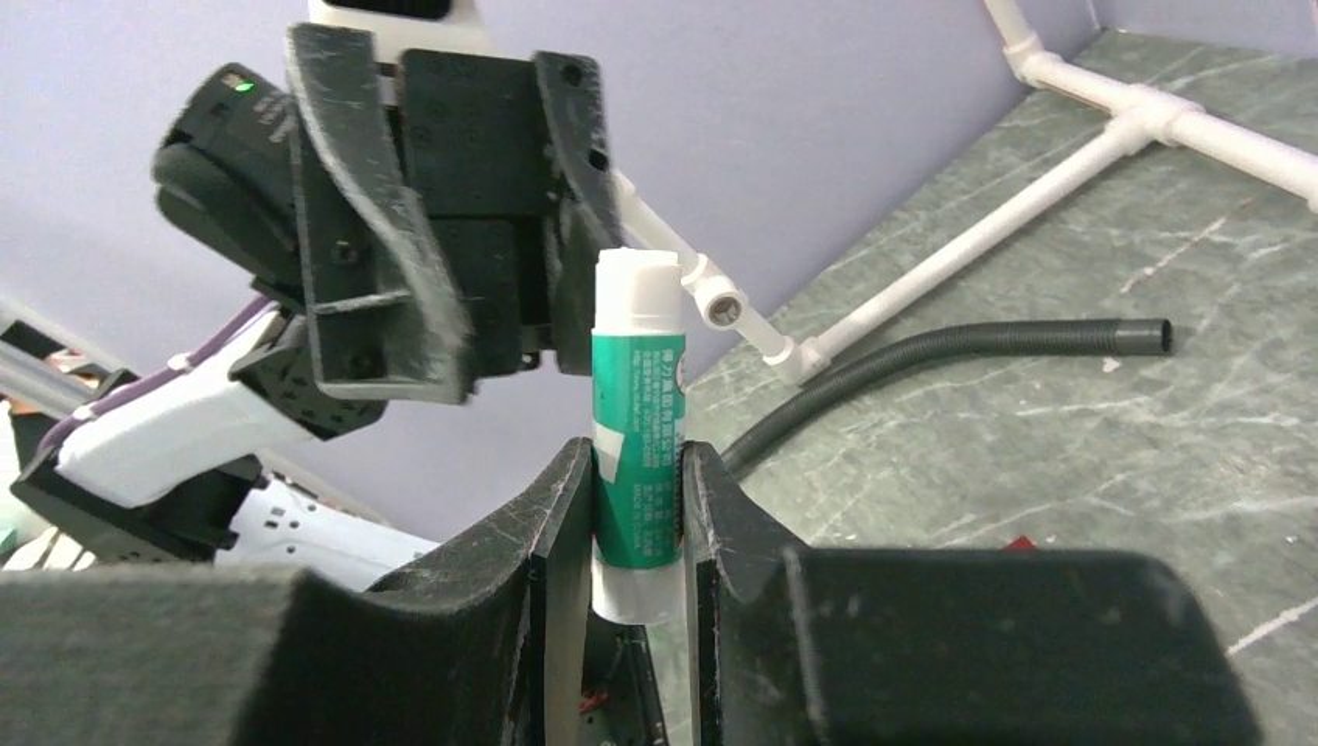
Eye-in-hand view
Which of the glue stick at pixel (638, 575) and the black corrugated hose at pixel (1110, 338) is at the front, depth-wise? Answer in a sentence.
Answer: The nearer to the camera, of the glue stick at pixel (638, 575) and the black corrugated hose at pixel (1110, 338), is the glue stick.
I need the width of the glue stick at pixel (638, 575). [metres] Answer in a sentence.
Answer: The true width of the glue stick at pixel (638, 575) is 0.02m.
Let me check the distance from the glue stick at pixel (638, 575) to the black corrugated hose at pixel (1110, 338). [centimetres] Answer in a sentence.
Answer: The glue stick at pixel (638, 575) and the black corrugated hose at pixel (1110, 338) sit about 45cm from each other.
